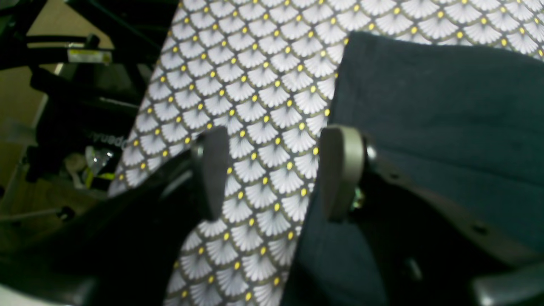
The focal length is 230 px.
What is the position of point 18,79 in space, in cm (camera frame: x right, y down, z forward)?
(-125.5, -36.8, 109.3)

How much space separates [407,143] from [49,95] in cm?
116.5

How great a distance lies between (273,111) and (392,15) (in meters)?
0.155

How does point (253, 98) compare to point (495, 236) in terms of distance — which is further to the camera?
point (253, 98)

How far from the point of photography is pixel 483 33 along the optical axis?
0.683ft

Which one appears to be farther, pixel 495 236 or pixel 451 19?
pixel 451 19

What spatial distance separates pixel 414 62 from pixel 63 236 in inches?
10.45

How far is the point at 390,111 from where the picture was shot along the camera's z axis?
0.214m

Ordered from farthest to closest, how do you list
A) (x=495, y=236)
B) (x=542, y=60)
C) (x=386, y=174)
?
(x=542, y=60) → (x=386, y=174) → (x=495, y=236)

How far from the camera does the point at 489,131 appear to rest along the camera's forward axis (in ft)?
0.632

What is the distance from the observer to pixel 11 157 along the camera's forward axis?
45.48 inches

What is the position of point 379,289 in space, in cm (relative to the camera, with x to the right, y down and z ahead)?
(8.3, 10.8, 18.5)

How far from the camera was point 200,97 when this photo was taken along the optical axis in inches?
10.38

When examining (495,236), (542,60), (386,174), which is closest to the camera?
(495,236)

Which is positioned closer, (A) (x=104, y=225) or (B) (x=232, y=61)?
(A) (x=104, y=225)

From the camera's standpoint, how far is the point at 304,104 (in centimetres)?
23.4

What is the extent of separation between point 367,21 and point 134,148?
0.289 meters

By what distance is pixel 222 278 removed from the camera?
0.709 feet

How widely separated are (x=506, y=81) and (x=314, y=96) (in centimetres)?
16.4

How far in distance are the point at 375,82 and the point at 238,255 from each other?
21.1cm

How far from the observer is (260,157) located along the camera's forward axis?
23.4cm

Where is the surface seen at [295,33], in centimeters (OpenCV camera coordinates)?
(2.1, -13.4, 25.4)

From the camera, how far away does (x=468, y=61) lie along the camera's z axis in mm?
206
